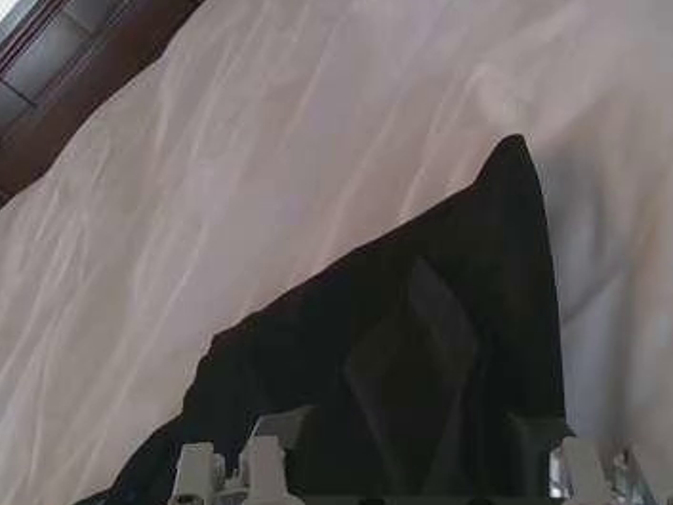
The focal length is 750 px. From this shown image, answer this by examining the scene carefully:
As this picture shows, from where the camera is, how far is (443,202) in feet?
1.102

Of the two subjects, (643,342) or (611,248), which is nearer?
(643,342)

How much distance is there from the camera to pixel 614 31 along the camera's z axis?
305 mm

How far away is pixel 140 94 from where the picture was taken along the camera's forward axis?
1222 millimetres

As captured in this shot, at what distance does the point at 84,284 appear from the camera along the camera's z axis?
2.276ft

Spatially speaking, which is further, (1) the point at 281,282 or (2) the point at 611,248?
(1) the point at 281,282

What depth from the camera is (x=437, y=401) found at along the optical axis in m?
0.257

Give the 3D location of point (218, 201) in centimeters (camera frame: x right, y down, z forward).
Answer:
(-8.7, -3.8, 56.1)

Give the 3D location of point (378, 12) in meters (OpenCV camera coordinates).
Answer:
(0.033, -0.188, 0.586)

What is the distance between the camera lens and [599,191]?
0.270m

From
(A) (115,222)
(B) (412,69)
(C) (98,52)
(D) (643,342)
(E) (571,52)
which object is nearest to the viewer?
(D) (643,342)

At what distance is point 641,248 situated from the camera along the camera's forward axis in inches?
9.45

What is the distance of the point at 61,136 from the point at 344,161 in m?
2.691

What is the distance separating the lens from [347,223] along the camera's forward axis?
0.412 meters

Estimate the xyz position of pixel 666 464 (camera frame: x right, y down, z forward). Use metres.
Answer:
(0.089, 0.057, 0.197)

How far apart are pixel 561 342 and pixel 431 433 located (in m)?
0.053

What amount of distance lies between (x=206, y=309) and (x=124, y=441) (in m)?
0.090

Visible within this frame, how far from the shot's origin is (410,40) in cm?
51.0

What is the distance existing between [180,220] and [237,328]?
0.250m

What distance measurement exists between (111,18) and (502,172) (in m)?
2.748

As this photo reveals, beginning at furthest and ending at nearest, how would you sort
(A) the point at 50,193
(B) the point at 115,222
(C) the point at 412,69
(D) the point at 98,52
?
1. (D) the point at 98,52
2. (A) the point at 50,193
3. (B) the point at 115,222
4. (C) the point at 412,69

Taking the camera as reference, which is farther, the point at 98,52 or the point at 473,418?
the point at 98,52

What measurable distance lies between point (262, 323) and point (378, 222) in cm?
8.0
